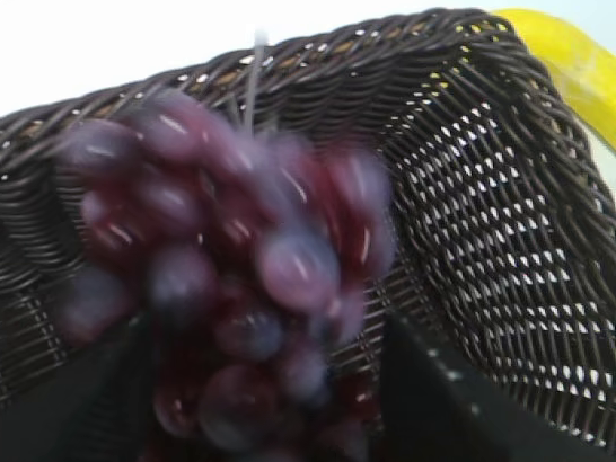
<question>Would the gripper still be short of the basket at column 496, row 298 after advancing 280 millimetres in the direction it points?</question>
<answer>no</answer>
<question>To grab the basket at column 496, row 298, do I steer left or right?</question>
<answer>right</answer>
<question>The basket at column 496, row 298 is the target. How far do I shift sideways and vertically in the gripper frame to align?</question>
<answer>right 105 millimetres, down 57 millimetres</answer>
